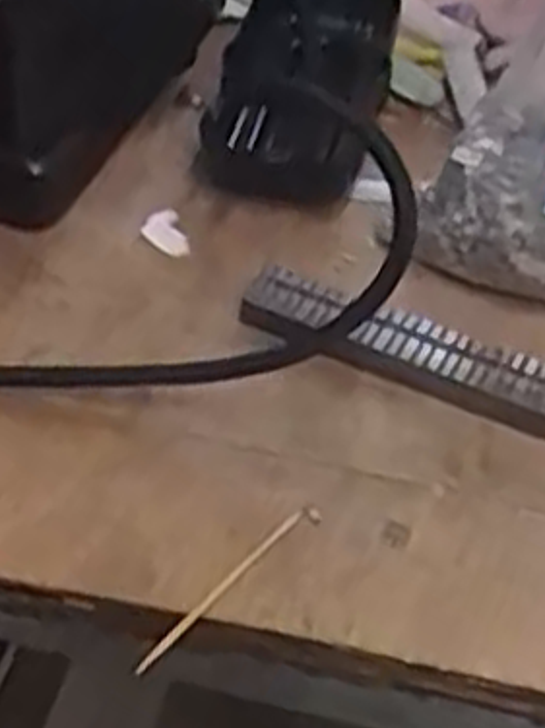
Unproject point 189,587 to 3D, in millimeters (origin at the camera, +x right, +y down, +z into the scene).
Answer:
(-19, 51, 309)

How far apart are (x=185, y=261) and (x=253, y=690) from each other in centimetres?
12.4

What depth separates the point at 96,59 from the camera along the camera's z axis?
0.380m

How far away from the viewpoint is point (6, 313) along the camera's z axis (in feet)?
1.239

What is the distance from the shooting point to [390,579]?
0.316 meters

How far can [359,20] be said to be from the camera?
45.3 cm

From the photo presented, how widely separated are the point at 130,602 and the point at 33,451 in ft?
0.171

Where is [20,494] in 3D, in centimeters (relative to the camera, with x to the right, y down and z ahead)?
(-6.1, 3.1, 32.7)

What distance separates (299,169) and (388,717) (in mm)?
161

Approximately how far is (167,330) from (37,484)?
63mm

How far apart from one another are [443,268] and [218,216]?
7.3 centimetres

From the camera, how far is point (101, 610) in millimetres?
313

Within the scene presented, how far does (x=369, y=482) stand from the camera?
333mm

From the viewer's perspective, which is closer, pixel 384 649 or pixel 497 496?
pixel 384 649

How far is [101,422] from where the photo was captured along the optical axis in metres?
0.345

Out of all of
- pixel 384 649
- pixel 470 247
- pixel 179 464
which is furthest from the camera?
pixel 470 247

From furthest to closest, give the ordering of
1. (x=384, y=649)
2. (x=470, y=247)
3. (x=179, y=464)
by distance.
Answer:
1. (x=470, y=247)
2. (x=179, y=464)
3. (x=384, y=649)

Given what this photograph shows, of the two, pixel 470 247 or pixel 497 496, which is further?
pixel 470 247

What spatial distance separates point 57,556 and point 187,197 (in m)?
0.140

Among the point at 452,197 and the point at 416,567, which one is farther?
the point at 452,197

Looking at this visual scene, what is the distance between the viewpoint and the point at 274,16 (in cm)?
45.0

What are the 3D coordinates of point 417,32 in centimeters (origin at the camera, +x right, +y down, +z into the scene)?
(5.2, -11.8, 46.1)

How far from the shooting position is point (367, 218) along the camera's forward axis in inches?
16.23
